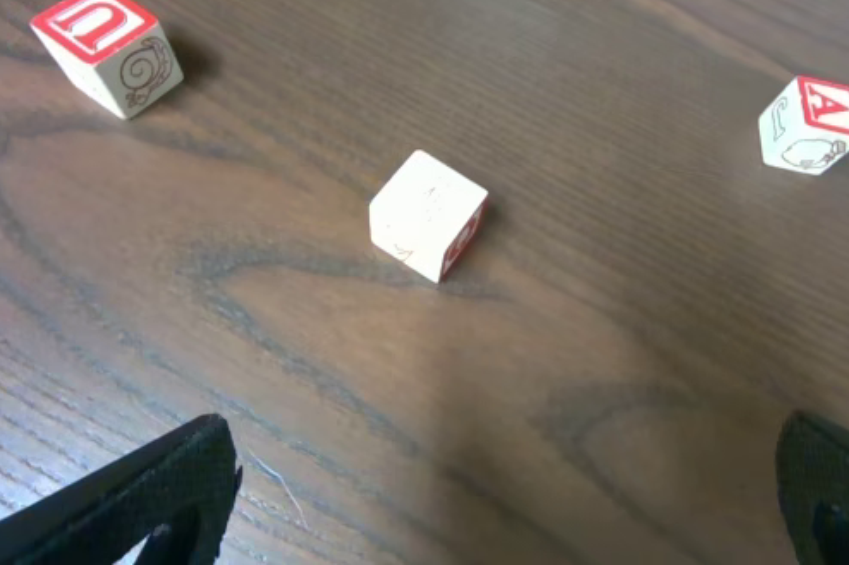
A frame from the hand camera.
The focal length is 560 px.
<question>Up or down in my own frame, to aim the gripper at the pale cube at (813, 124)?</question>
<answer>up</answer>
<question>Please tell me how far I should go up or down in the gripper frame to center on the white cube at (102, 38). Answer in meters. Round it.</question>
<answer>0.06 meters up</answer>
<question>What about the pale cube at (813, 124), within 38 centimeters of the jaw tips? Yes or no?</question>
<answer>yes</answer>
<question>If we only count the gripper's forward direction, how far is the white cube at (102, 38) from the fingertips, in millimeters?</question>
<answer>135 millimeters</answer>
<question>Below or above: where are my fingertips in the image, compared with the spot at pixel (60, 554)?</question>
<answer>above</answer>
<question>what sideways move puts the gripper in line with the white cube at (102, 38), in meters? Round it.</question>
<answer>0.14 meters left</answer>
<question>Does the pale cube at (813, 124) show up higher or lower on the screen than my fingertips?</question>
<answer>higher</answer>
